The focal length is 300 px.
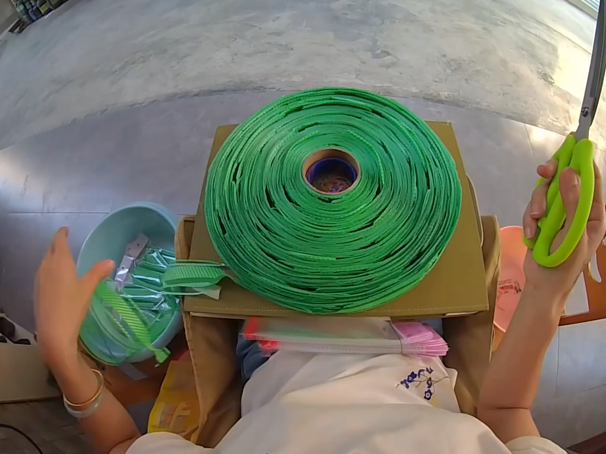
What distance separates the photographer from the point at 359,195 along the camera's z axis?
39.6 cm

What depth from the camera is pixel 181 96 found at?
128.6 cm

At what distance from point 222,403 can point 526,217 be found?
441 millimetres

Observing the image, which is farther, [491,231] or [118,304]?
[491,231]

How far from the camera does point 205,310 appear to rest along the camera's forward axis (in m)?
0.418

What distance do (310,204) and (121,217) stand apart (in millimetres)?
503

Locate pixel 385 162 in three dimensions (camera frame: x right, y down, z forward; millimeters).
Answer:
(118, -95, 416)

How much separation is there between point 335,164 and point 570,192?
33.6cm

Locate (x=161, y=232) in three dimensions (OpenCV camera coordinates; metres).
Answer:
(-0.351, 0.009, 0.692)

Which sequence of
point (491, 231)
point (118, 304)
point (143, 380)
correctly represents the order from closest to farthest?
point (118, 304)
point (491, 231)
point (143, 380)

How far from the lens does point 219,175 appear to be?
0.430 meters

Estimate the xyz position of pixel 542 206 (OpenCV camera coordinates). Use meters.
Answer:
(0.189, -0.021, 0.184)

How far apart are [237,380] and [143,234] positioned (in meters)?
0.451

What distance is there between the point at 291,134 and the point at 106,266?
318 mm

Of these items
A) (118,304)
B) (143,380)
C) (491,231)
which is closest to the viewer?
(118,304)

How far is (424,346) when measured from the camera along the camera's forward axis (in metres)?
0.351

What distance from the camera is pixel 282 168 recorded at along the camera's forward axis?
42.5 centimetres

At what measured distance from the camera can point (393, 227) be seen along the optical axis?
1.231ft

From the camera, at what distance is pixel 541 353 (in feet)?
0.681

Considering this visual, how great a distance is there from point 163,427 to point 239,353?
13.64 inches

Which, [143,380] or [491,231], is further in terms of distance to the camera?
[143,380]

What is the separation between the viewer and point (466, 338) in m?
0.412
